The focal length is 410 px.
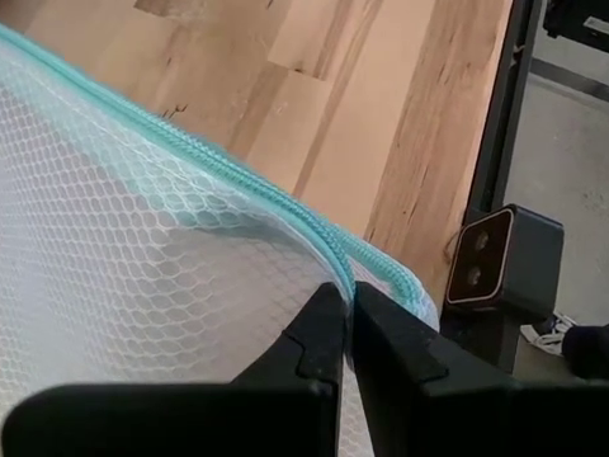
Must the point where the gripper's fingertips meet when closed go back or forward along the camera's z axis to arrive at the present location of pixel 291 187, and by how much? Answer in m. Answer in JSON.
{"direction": "forward", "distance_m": 0.118}

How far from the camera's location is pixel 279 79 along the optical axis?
247 millimetres

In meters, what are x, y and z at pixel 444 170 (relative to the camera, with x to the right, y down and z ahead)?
(0.082, -0.034, 0.239)

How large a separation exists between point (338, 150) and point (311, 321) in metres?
0.170

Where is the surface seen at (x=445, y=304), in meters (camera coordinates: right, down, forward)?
(0.072, 0.038, 0.206)

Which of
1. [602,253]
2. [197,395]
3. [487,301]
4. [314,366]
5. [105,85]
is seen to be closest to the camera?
[197,395]

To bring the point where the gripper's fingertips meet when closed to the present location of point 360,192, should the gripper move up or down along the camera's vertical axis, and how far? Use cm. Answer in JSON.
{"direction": "up", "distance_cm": 4.0}

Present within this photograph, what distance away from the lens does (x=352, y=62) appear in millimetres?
256

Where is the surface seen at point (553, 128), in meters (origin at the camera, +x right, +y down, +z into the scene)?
(0.808, -0.323, 1.310)

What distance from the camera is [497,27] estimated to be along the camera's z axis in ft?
0.909

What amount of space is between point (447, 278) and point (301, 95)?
0.134 m

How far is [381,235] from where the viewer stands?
0.734 ft

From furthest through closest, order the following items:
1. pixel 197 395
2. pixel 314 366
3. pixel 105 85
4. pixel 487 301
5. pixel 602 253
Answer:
pixel 602 253 > pixel 105 85 > pixel 487 301 > pixel 314 366 > pixel 197 395

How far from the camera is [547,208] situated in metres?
1.210

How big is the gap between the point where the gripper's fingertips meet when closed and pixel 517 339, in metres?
0.106

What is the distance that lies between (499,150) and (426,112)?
51 mm

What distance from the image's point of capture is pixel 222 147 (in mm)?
230

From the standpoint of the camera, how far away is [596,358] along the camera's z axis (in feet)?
3.255

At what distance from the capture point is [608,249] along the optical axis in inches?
46.84

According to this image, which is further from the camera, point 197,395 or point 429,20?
point 429,20

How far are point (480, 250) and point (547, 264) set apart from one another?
0.029 m

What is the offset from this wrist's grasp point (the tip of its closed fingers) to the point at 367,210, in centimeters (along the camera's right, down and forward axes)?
(2.3, -3.0, 11.8)

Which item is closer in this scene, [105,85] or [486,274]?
[486,274]

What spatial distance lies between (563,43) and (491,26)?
150.7 cm

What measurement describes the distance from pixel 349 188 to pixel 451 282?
7.4cm

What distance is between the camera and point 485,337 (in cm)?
18.4

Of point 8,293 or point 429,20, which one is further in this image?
point 429,20
